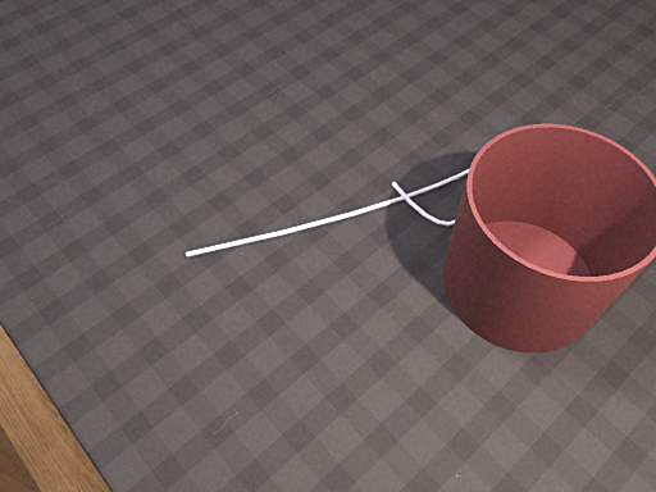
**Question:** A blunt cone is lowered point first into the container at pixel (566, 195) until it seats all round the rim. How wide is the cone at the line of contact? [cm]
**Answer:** 13.2

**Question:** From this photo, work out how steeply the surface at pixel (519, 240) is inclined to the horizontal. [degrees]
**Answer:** 0

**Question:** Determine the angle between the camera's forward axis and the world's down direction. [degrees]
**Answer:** 33

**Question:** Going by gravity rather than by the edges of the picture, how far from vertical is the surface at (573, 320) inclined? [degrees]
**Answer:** 2

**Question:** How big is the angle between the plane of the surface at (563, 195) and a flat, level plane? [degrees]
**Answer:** 89

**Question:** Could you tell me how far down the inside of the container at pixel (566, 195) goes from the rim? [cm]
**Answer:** 12.1

